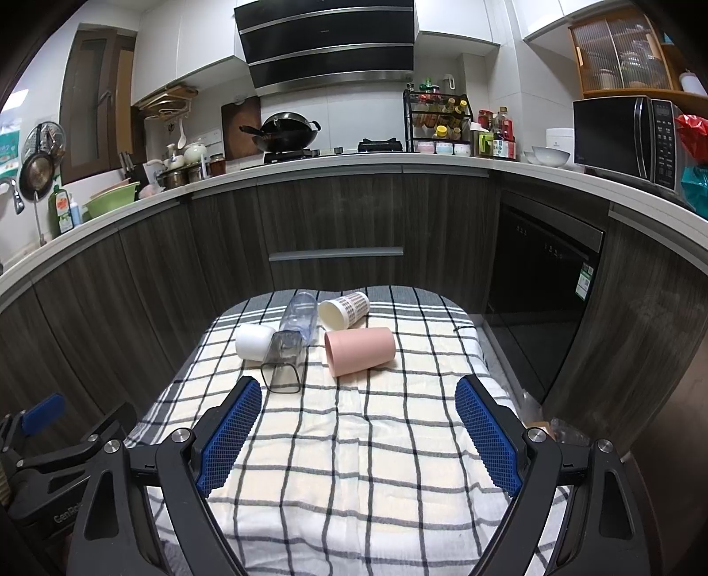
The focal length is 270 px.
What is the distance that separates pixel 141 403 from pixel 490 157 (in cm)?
176.1

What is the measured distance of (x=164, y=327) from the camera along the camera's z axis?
0.93m

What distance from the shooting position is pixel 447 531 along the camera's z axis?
208mm

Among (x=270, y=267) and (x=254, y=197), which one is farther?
(x=270, y=267)

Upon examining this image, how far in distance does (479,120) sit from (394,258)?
2.961 feet

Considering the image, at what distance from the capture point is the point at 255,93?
119.0cm

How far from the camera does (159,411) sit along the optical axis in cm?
35.9

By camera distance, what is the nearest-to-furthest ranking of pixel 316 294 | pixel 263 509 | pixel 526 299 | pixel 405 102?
pixel 263 509, pixel 316 294, pixel 526 299, pixel 405 102

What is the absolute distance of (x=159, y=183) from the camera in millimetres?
1270

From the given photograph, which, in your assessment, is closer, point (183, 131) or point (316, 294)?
point (316, 294)

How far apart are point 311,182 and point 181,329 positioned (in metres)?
0.85

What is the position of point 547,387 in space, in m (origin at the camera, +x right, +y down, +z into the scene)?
(0.569, 0.246, 0.655)

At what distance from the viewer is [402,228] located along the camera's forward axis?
1.07 meters

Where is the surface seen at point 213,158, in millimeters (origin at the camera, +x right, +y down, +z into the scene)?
(-864, -872, 1285)

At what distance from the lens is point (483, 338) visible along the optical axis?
1210 millimetres

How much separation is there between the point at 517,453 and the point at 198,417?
44.6 cm

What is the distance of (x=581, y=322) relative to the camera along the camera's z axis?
0.51 m

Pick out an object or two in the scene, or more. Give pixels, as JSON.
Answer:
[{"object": "microwave", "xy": [629, 137]}]
